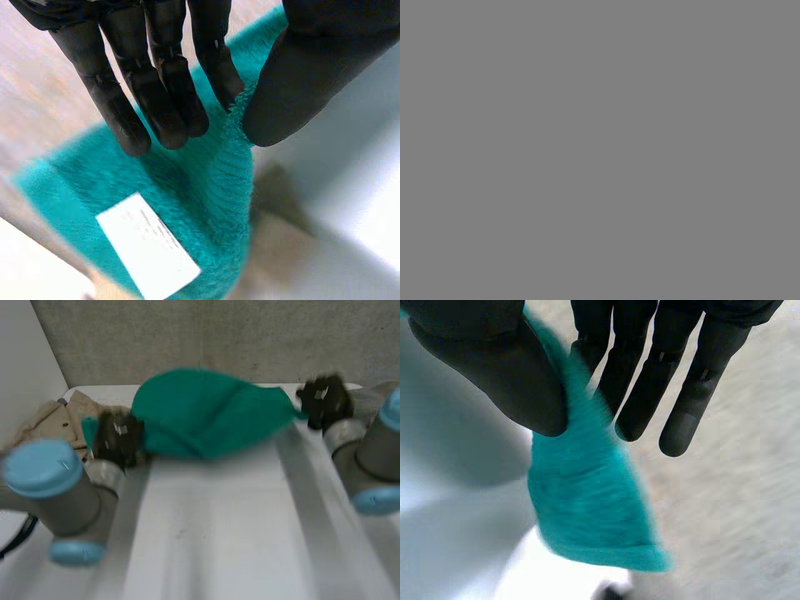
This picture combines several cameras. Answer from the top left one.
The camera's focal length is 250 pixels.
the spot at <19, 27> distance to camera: 21.5 inches
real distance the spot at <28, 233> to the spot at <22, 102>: 12.6 inches
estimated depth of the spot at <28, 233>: 23.7 inches
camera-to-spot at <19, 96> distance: 22.1 inches
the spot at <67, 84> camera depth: 22.9 inches
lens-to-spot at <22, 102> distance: 22.2 inches
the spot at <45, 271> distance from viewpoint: 21.9 inches
